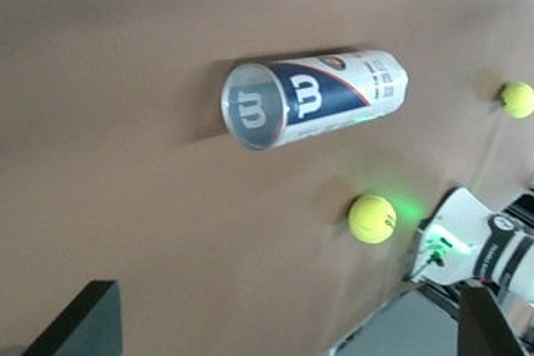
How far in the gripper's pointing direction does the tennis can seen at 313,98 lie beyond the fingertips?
35.3 centimetres.

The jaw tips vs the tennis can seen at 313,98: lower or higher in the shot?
Lower.

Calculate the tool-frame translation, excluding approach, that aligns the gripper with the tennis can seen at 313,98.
0.2 centimetres to the left; 3.4 centimetres up.

